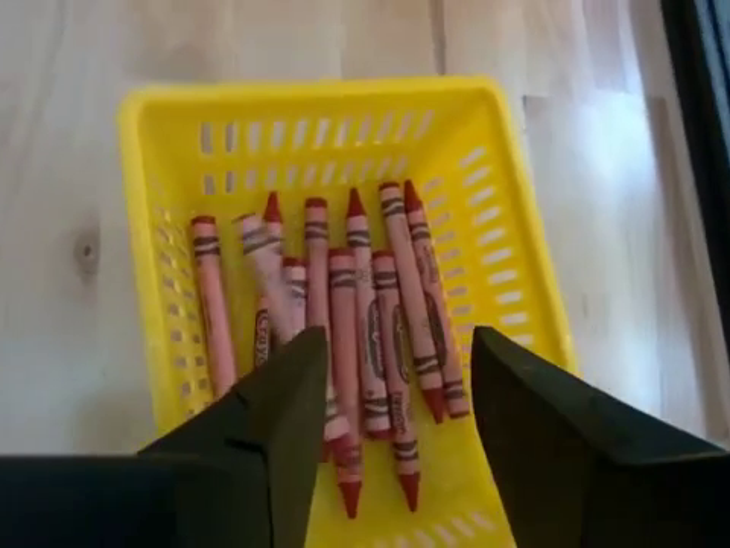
* **farther target (point (81,311), point (665,398)):** point (665,398)
* **point (250,414) or point (496,69) farther away:** point (496,69)
* **point (277,25) depth value (cm):** 20.2
* **point (184,264) z distance from camera (cm):** 15.5
* **point (665,398) / point (277,25) distance (cm):** 23.3
* **point (342,353) z-depth (cm):** 17.2
